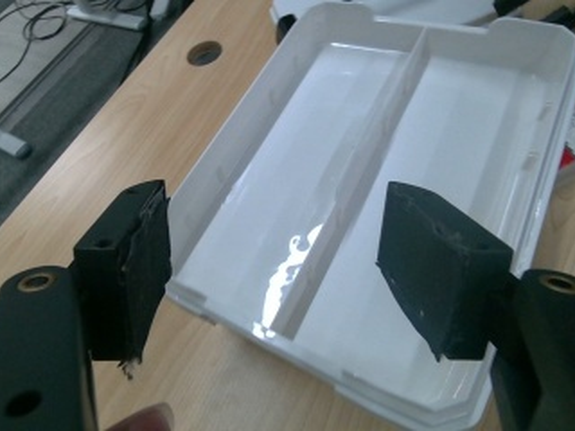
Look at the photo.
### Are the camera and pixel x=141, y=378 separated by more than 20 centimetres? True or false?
True

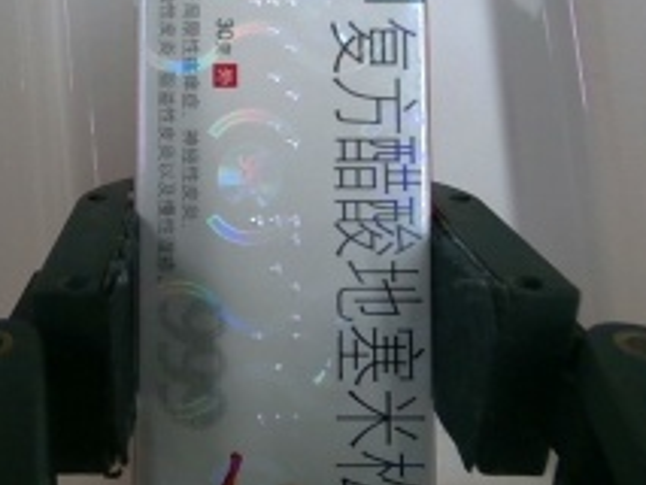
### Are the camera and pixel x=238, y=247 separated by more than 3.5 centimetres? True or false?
True

